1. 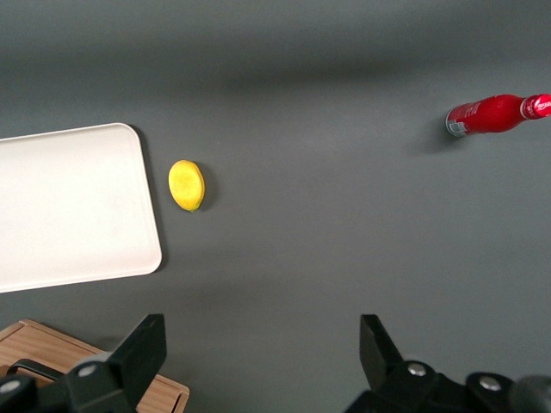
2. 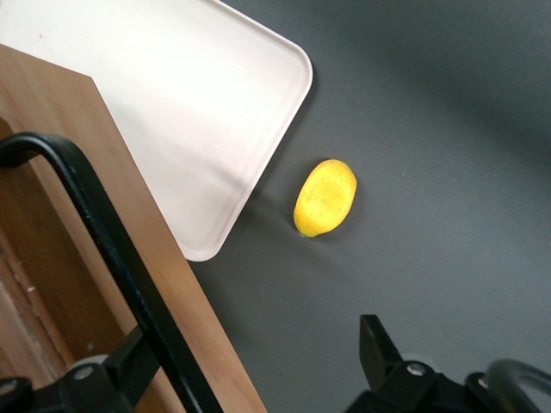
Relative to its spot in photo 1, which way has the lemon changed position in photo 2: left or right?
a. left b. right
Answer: b.
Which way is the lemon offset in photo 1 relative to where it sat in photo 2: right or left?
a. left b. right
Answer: a.
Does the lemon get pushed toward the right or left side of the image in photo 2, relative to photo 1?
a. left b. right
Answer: b.
